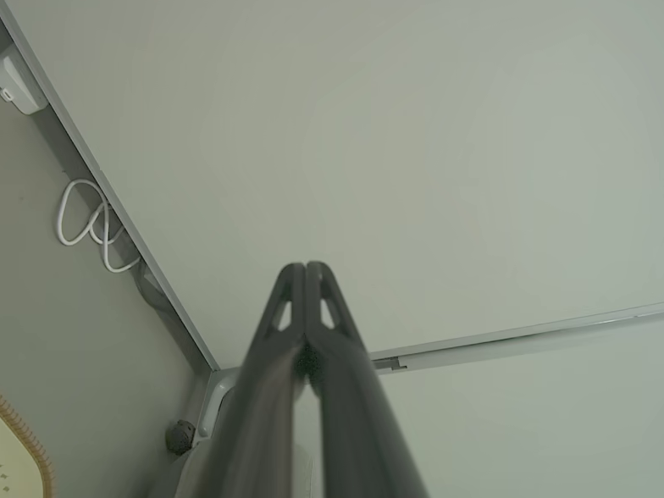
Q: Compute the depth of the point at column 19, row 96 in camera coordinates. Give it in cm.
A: Approximately 63.8 cm.
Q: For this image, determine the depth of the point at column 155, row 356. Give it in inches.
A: The depth is 34.2 in.
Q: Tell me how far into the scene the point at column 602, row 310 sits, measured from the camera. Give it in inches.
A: Around 33.3 in.
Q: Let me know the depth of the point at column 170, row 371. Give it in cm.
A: Its depth is about 91.2 cm.
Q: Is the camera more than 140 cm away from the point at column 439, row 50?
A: no
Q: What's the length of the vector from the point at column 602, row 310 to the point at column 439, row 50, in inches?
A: About 24.5 in.
